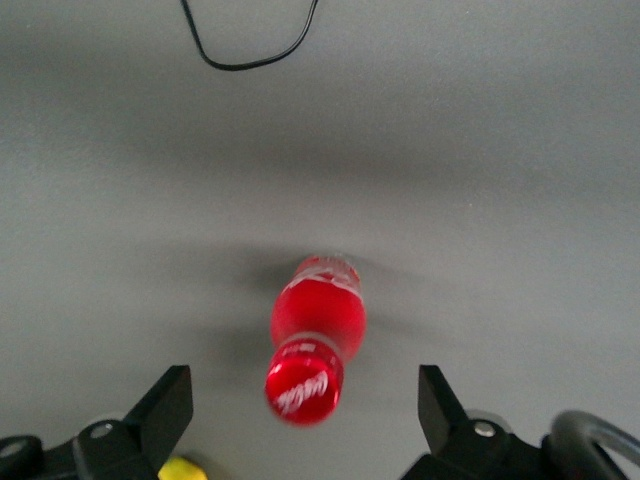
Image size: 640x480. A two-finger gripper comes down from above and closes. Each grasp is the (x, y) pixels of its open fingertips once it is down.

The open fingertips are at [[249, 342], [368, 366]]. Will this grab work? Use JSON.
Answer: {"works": true}

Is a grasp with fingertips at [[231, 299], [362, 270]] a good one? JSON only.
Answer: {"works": false, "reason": "misses"}

